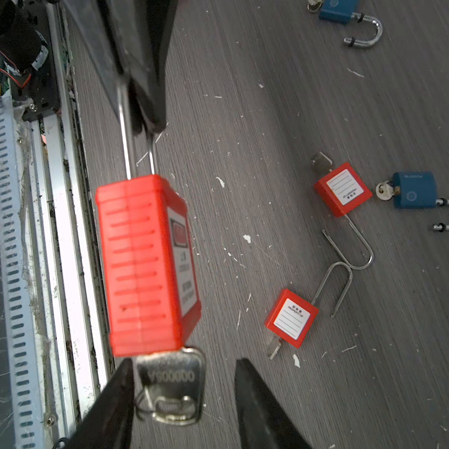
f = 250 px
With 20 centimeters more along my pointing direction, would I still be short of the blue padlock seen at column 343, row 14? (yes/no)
yes
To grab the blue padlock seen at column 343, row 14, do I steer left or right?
My answer: right.
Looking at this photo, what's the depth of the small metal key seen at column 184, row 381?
7.8 centimeters or so.
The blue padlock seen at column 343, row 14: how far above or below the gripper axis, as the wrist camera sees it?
I'd say 16.8 centimeters up.
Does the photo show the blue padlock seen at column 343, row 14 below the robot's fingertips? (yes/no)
No.
